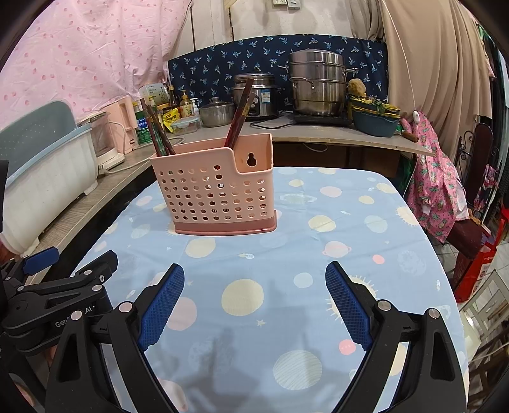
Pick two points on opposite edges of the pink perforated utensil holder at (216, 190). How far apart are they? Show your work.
Actual size: about 15.9 cm
Edges: (210, 139), (220, 235)
Size in pixels = sqrt((220 - 210)^2 + (235 - 139)^2) = 97 px
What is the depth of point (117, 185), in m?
0.42
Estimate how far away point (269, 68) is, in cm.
95.6
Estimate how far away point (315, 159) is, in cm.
78.4
